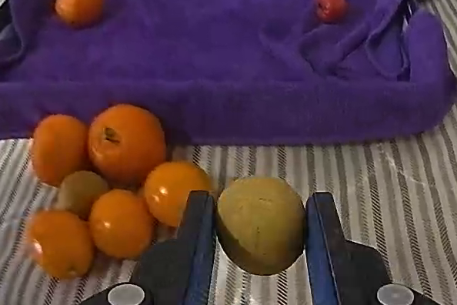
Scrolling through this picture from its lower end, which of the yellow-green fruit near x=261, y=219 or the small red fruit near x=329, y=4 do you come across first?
the yellow-green fruit
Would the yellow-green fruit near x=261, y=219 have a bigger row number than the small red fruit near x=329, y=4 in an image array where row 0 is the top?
yes
